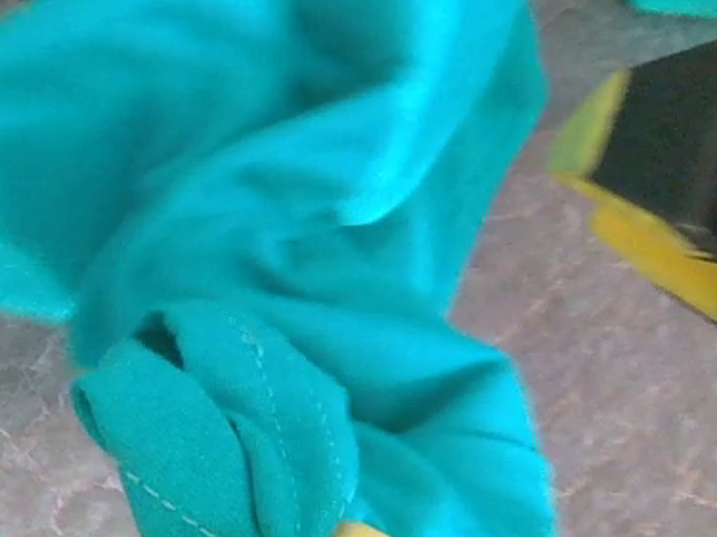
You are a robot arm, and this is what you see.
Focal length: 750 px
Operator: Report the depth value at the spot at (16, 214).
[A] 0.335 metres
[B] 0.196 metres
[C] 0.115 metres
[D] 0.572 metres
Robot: B
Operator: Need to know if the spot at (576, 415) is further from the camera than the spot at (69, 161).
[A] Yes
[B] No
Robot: A
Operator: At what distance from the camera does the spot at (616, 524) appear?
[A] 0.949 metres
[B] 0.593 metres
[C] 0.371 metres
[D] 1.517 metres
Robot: C
